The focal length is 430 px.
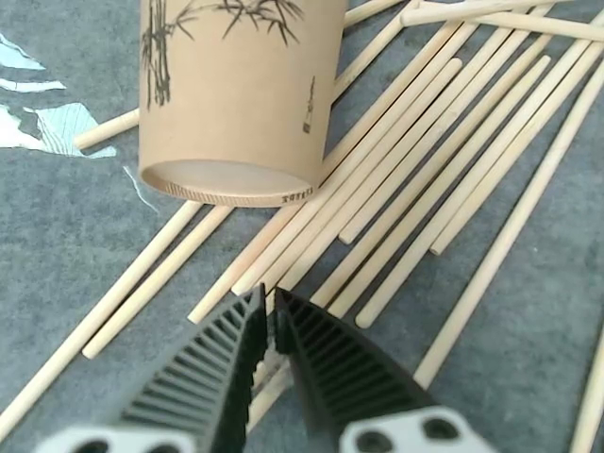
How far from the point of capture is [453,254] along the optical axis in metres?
0.151

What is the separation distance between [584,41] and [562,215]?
0.226 feet

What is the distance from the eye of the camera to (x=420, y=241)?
0.150m

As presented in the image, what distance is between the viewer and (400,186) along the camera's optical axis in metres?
0.157

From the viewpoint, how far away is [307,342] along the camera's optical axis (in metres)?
0.105

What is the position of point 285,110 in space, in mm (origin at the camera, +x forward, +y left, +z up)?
(107, 2, 28)

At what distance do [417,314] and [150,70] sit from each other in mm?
112

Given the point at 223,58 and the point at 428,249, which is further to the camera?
the point at 428,249

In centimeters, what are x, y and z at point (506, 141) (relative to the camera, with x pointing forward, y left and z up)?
(15.8, -7.8, 3.0)

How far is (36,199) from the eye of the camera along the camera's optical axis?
0.500 feet

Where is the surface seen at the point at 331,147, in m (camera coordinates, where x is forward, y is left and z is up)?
(0.160, -0.014, 0.028)

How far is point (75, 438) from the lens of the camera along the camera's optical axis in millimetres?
74

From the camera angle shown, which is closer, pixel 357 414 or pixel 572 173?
pixel 357 414

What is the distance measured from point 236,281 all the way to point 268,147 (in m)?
0.059

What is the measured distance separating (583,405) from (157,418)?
0.445ft

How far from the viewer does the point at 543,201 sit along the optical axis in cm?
15.2

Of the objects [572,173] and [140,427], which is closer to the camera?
[140,427]

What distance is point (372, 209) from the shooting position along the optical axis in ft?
0.502

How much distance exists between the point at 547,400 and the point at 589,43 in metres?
0.132

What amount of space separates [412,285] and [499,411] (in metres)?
0.050

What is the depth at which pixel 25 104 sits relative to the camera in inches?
6.24
